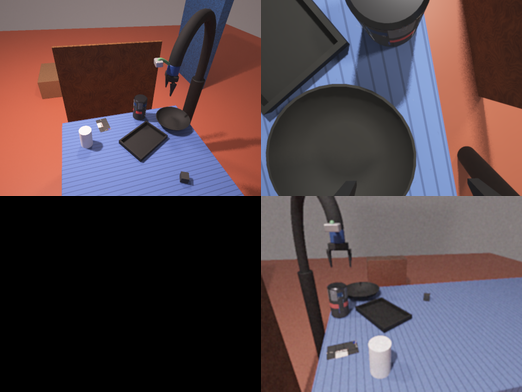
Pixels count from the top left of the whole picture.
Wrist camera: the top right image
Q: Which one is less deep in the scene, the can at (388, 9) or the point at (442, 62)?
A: The can at (388, 9).
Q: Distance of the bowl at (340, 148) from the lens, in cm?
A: 29.9cm.
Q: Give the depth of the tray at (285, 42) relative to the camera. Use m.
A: 0.287m.
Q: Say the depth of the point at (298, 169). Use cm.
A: 29.2cm.
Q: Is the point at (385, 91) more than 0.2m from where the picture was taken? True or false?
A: True.
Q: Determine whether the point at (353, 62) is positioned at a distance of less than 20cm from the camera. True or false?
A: False.
